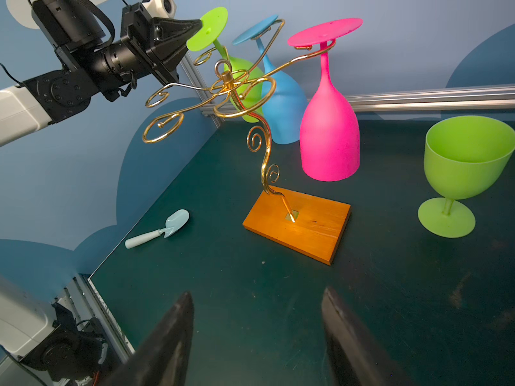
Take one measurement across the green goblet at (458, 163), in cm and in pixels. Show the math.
Real size ~ 18.2 cm
Edges: (425, 227), (483, 116)
Size in pixels = sqrt((483 - 425)**2 + (227 - 116)**2) = 125 px
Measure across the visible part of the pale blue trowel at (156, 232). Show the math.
Real size ~ 20.2 cm
Edges: (130, 248), (189, 214)
Size in pixels = sqrt((189 - 130)**2 + (248 - 214)**2) = 68 px
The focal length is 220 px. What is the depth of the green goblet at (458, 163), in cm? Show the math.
Depth = focal length * real size / size in pixels = 220 * 18.2 / 125 = 32.0 cm
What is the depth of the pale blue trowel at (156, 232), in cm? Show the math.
Depth = focal length * real size / size in pixels = 220 * 20.2 / 68 = 65.4 cm
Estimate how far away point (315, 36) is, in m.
0.226
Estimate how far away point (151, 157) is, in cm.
81.2
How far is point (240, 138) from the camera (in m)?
0.834
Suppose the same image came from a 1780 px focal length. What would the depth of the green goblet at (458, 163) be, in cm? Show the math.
Depth = focal length * real size / size in pixels = 1780 * 18.2 / 125 = 259.2 cm
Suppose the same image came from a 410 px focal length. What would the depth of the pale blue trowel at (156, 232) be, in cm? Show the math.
Depth = focal length * real size / size in pixels = 410 * 20.2 / 68 = 121.8 cm
